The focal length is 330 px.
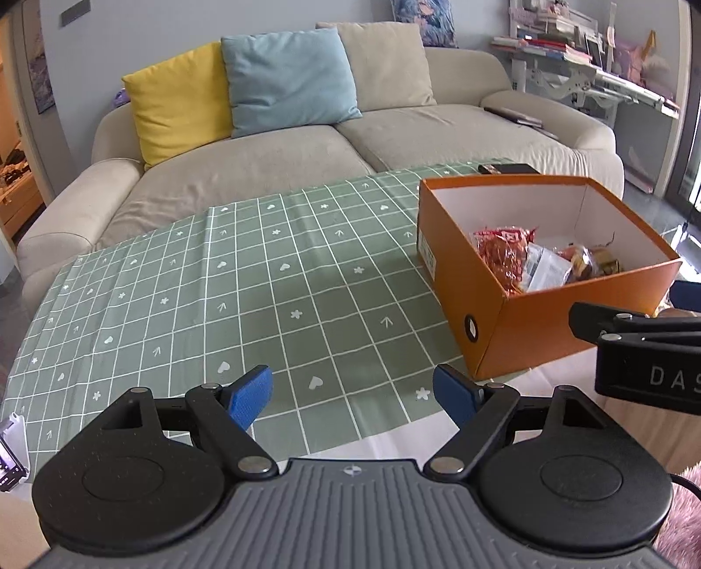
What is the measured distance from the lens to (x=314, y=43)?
2.979 feet

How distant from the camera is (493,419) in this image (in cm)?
7.6

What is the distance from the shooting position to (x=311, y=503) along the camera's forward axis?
5.0 cm

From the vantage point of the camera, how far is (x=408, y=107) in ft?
3.56

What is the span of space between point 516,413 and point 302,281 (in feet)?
1.22

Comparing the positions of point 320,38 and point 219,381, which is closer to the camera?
point 219,381

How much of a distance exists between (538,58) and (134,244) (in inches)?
71.57

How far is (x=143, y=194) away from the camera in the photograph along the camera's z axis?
750mm

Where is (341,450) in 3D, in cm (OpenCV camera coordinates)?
(-1.0, 14.0, 26.6)

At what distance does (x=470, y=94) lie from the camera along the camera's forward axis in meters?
1.25

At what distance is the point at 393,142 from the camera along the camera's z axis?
2.667 ft

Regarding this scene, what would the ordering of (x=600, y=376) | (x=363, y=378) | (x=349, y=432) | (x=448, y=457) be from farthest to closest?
1. (x=363, y=378)
2. (x=349, y=432)
3. (x=600, y=376)
4. (x=448, y=457)

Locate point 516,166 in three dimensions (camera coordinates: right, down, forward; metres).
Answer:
(0.385, -0.295, 0.654)

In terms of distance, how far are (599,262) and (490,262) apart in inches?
7.81

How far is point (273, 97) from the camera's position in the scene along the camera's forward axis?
936 mm

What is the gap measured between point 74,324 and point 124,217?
379 millimetres

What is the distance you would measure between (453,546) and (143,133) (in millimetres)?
1335

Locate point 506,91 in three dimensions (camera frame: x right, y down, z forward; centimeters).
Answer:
(74.3, -96.7, 122.5)

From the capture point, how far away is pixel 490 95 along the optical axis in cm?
125.9

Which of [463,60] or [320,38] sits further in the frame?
[463,60]

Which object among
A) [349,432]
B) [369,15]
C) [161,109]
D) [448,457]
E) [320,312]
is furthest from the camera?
[369,15]

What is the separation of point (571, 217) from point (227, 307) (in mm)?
547

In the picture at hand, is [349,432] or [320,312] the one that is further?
[320,312]
